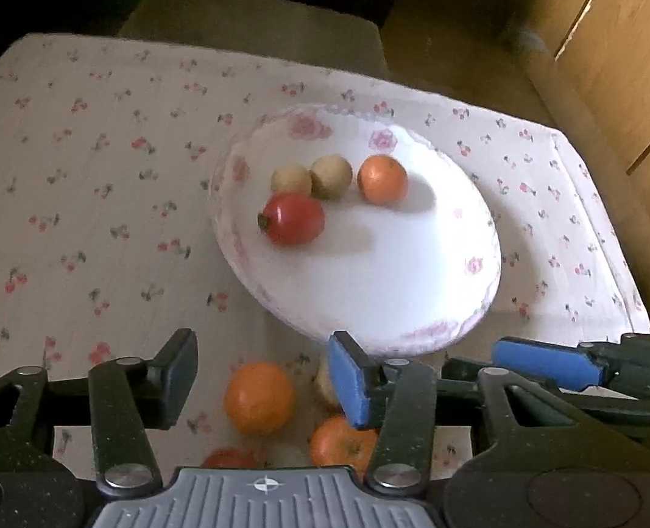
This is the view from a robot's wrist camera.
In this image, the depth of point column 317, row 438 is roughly 0.20 m.
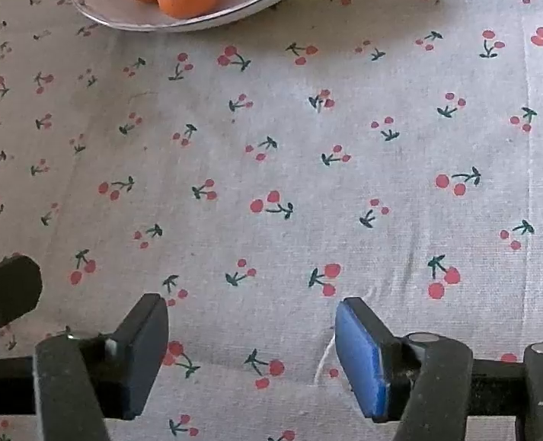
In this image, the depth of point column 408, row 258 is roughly 0.22 m.
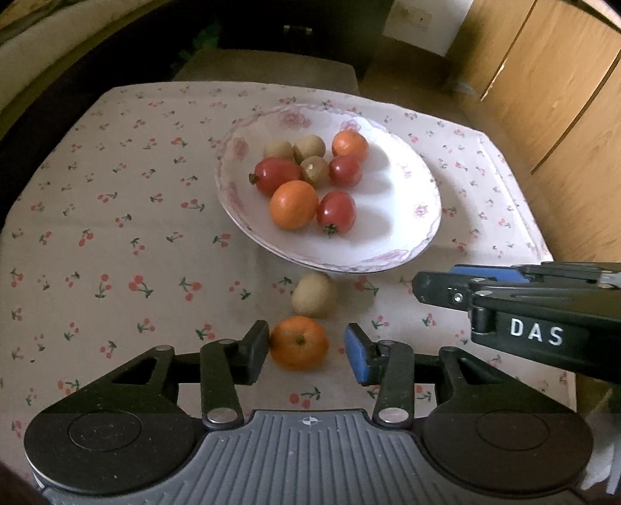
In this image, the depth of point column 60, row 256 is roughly 0.17 m.
